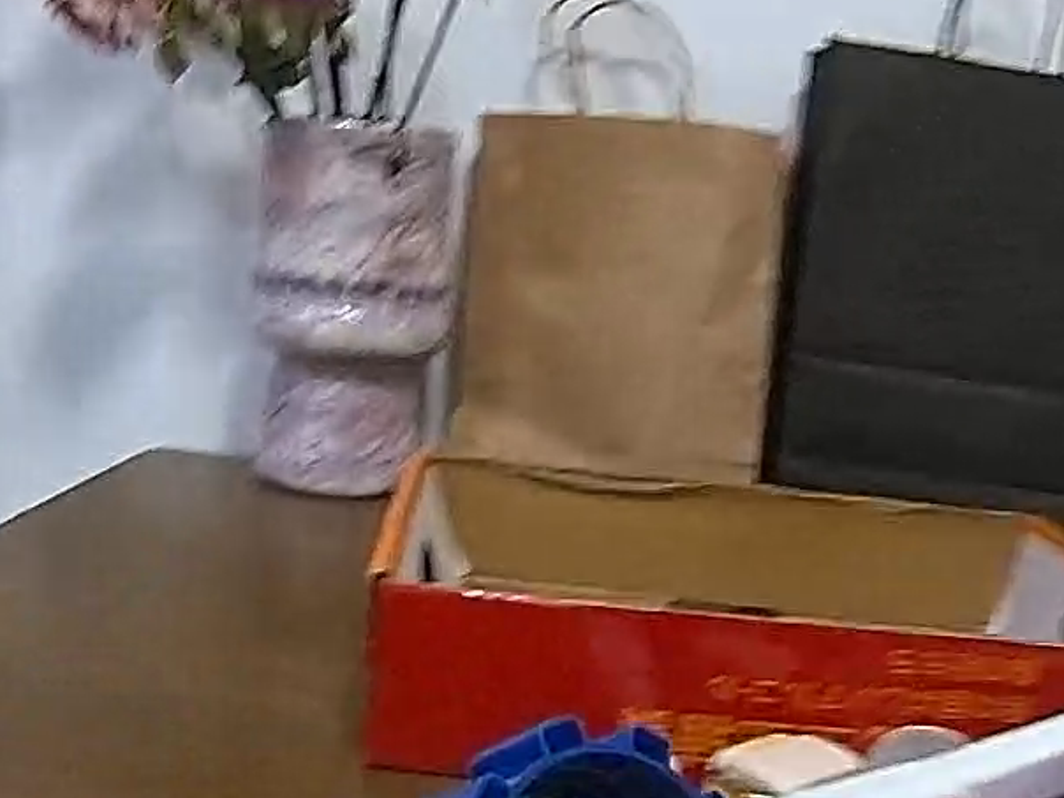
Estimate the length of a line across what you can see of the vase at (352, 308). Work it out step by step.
Real size ≈ 12.5 cm
Opposite edges: (256, 308), (451, 308)
Apparent size = 451 - 256 = 195 px
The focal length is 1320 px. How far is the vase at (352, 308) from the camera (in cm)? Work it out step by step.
Distance = focal length × real size / apparent size = 1320 × 12.5 / 195 = 84.6 cm
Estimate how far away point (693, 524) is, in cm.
66.3
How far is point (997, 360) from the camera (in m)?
0.758
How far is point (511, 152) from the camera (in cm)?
85.8
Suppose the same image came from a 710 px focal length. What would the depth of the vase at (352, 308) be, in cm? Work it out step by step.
Distance = focal length × real size / apparent size = 710 × 12.5 / 195 = 45.5 cm
